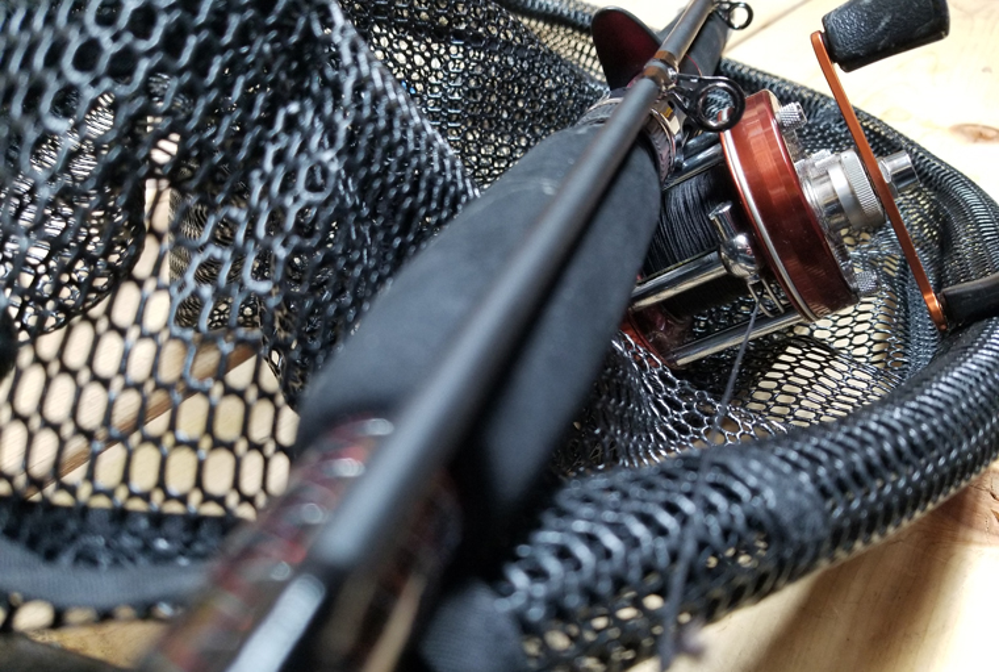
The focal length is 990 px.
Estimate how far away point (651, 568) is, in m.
0.17
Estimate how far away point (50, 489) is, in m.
0.19
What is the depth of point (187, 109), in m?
0.19
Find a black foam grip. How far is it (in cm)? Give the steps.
Location: (543, 351)
Edges: (310, 442), (646, 150)
Size in the image = √((646 − 310)² + (442 − 150)²) = 445 px
Physical size ≈ 8.0 cm
Distance = focal length × physical size / size in the image = 990 × 8.0 / 445 = 17.8 cm
